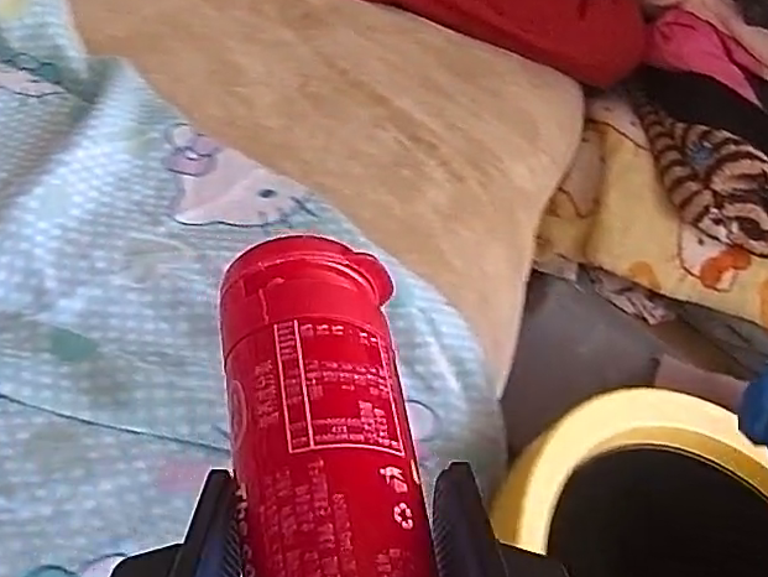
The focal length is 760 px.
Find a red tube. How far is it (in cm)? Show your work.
Pixel: (350, 556)
Opposite edges: (244, 549), (430, 525)
Apparent size = √((430 - 244)² + (549 - 525)²) = 188 px
Physical size ≈ 2.6 cm
Depth = focal length × physical size / apparent size = 760 × 2.6 / 188 = 10.5 cm
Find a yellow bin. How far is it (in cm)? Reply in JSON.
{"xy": [591, 445], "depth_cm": 31.8}
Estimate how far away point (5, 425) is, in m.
0.239
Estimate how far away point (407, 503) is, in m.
0.104
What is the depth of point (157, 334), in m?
0.292
